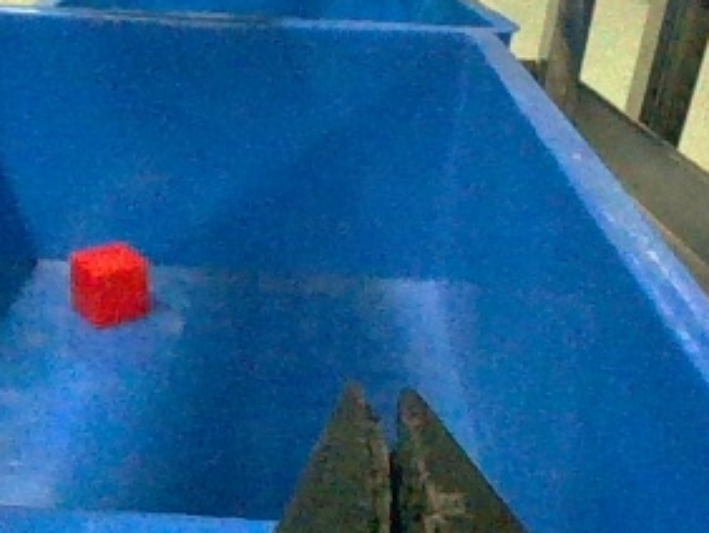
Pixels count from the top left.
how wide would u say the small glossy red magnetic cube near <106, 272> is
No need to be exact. 46 mm
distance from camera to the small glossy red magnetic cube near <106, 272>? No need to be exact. 584 mm
